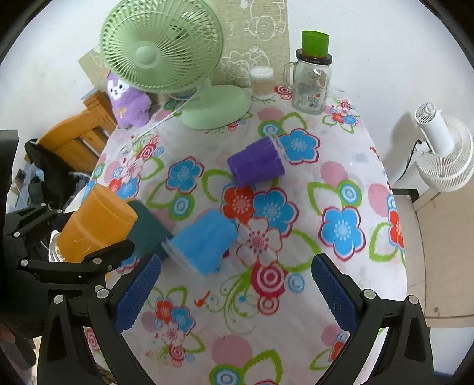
A box must be placed so both the purple cup located at (256, 163) and the purple plush toy are to its left in the image. Which one should it sit just beside, the purple plush toy or the purple cup located at (256, 163)?
the purple cup
Suppose a toss meant for the purple cup located at (256, 163) hit the purple plush toy instead. Did it go wide to the right or left of the target, as seen by the camera?
left
To stretch a string straight from the camera to one object, which needs the shorter string, the purple plush toy or the purple cup located at (256, 163)?
the purple cup
Nudging the dark teal cup located at (146, 231) so it sits nearer the image's vertical centre line means moving it which way, left or right?
right
Sorting by position in the frame with the lowest in the image listed first, which of the dark teal cup located at (146, 231) or the purple plush toy comes first?
the dark teal cup
In a depth map where nearer surfaces are rendered brighter, which of the purple cup located at (256, 163) or the purple plush toy would appear brighter?
the purple cup
